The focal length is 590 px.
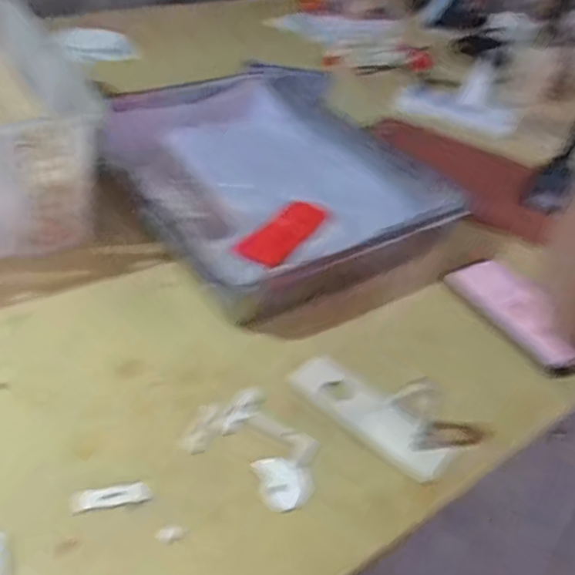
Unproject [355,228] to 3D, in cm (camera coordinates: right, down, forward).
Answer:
(8.5, -7.4, 73.8)

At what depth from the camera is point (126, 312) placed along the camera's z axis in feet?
1.903

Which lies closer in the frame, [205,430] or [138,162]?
[205,430]

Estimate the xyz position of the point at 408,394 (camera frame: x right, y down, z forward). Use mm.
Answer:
(93, 82, 455)

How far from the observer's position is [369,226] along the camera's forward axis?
0.733 m

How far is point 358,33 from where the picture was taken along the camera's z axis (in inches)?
52.40

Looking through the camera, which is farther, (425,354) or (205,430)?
(425,354)

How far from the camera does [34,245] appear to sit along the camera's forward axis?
0.630 metres

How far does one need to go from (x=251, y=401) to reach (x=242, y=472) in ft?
0.216

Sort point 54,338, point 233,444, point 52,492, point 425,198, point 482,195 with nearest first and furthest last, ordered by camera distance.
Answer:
point 52,492 → point 233,444 → point 54,338 → point 425,198 → point 482,195

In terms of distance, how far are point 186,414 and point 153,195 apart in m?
0.309

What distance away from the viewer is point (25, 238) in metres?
0.618

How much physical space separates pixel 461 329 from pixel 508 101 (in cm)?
73.6

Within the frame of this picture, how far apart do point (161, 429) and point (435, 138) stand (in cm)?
71.4

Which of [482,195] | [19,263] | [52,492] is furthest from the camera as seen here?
[482,195]

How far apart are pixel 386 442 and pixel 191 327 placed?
0.704 ft

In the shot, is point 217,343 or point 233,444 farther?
point 217,343

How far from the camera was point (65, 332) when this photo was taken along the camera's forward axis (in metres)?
0.547

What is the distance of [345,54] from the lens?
1333 mm

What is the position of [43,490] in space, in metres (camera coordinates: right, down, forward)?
(-0.177, 0.147, 0.429)

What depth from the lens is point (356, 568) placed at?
0.406 metres

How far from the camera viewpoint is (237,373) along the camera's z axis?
20.92 inches

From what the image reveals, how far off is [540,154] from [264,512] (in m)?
0.775
